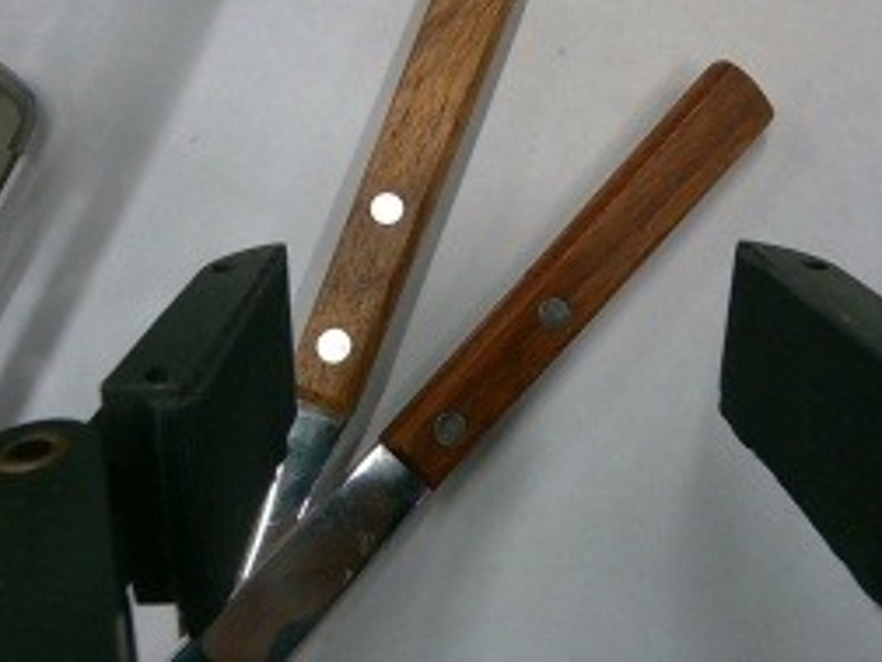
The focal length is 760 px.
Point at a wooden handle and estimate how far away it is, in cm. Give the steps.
Pixel: (691, 145)
Edges: (407, 461), (751, 82)
Size in the image = sqrt((751 - 407)^2 + (461 - 82)^2) = 512 px
Actual size: about 9.6 cm
Distance from the camera = focal length * actual size / size in the image = 760 * 9.6 / 512 = 14.2 cm
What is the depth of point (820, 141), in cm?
15.6
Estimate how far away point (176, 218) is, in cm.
15.2
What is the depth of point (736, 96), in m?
0.146
